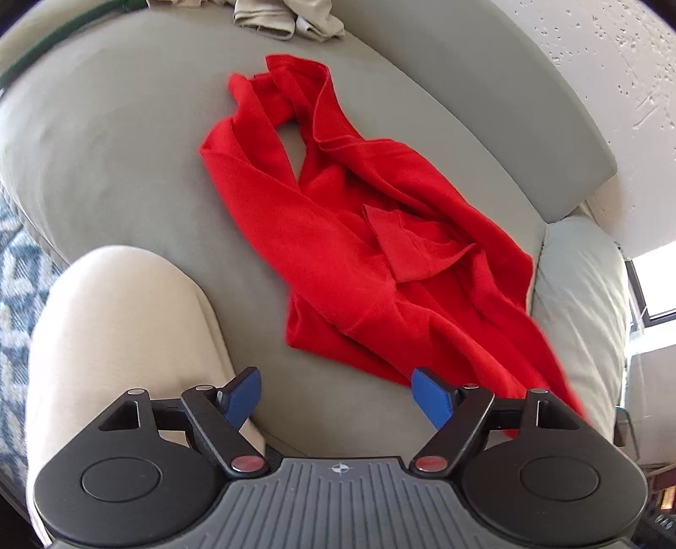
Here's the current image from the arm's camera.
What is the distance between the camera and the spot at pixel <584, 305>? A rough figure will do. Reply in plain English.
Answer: It's roughly 0.45 meters from the lens.
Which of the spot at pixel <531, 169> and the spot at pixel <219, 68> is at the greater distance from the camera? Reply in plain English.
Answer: The farther one is the spot at pixel <531, 169>.
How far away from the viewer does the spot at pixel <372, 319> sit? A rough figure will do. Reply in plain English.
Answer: About 0.21 meters.
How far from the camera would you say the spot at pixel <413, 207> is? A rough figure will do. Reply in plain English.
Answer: It's 0.31 meters away.
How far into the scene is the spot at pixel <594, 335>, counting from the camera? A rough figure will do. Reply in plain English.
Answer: Estimated at 0.43 meters.
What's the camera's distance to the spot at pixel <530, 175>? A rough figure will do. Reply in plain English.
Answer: About 0.55 meters.
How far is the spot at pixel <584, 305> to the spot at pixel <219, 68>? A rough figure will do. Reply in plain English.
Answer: 0.68 meters or so.
